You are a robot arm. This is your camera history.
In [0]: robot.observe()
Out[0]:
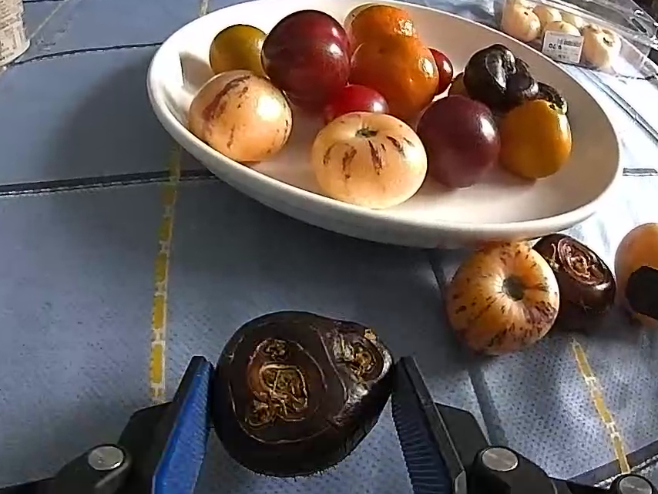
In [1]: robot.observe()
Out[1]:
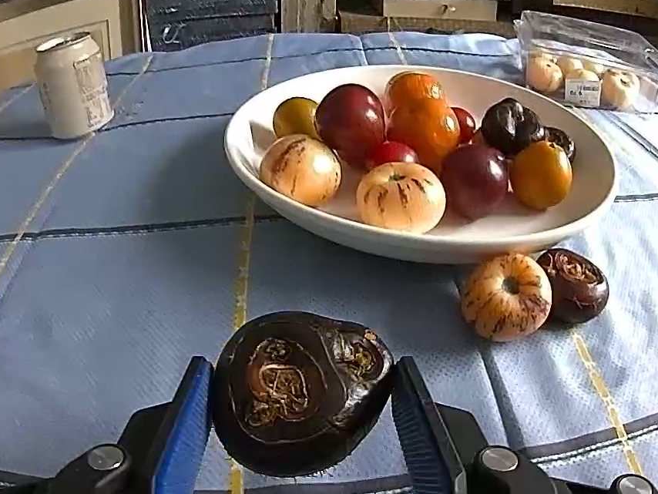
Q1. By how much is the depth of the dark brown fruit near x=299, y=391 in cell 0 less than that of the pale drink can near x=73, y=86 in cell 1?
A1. 250 mm

